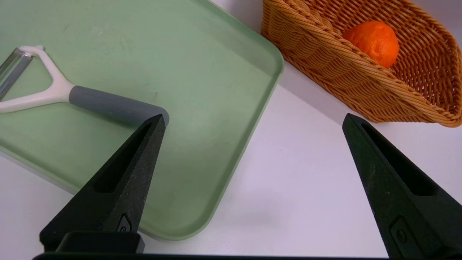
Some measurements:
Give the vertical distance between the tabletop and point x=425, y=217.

It's 17.9 centimetres up.

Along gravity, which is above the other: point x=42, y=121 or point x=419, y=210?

It's point x=419, y=210.

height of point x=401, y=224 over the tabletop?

It's 16.9 centimetres up.

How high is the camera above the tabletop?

The camera is at 22.6 centimetres.

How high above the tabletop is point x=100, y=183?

Its height is 13.9 centimetres.

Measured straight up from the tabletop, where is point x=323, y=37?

It's 8.4 centimetres up.

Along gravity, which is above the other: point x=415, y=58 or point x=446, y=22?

It's point x=446, y=22.

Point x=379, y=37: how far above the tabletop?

Its height is 8.4 centimetres.

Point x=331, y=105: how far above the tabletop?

Its height is 0.0 centimetres.

